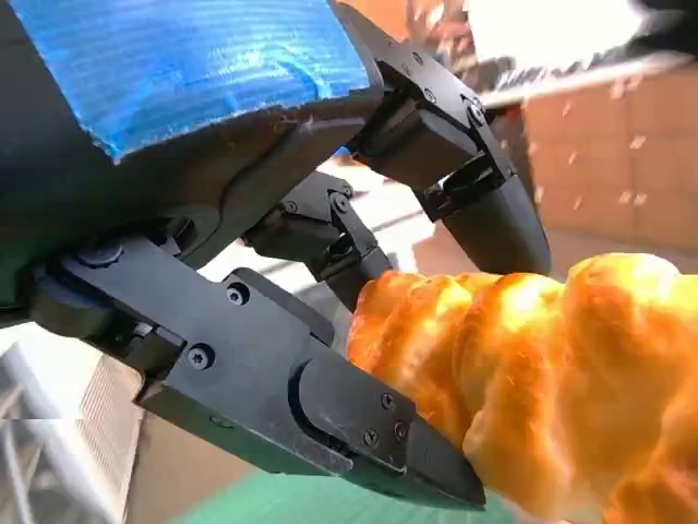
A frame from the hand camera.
Input: what depth is the surface at 101,134 at
In cm, please. Digits only.
Output: 5.2
Input: Checking: how far is the surface at 393,233 from the surface at 130,450, in cm? Digits only.
Output: 115.1
Input: I'd like to know which is nearer the camera: the surface at 130,450 or the surface at 393,233.
Output: surface at 393,233
